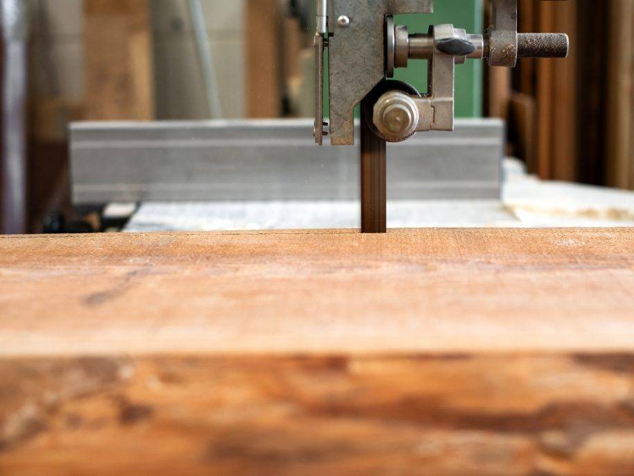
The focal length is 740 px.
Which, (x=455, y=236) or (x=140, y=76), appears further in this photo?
(x=140, y=76)

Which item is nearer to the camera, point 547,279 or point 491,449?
point 491,449

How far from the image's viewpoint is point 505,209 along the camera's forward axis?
1.46 meters

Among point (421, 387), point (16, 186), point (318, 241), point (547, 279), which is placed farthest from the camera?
point (16, 186)

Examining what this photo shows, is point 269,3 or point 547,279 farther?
point 269,3

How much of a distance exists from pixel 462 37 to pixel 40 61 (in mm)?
3613

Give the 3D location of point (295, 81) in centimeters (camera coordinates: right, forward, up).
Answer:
(-13, 428, 91)

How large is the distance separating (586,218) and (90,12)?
283 centimetres

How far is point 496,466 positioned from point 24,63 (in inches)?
135

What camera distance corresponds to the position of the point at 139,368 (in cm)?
51

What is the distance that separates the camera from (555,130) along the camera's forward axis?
11.5 feet

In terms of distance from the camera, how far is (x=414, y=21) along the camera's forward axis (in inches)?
73.4

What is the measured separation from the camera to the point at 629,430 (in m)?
0.52

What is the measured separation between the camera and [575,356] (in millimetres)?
502

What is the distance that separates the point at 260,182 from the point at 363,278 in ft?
2.94

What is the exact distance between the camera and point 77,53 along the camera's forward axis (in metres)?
4.03

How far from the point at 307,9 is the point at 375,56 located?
2.43 meters

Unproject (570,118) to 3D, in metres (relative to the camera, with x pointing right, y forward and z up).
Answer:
(1.18, 3.42, 0.55)

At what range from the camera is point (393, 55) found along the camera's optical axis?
0.89 metres

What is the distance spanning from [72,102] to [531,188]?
8.82 ft

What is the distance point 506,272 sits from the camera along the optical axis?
720 millimetres

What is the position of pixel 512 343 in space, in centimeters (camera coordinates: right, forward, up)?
(14, 52, -7)

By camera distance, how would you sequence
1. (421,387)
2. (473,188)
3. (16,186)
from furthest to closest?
(16,186)
(473,188)
(421,387)
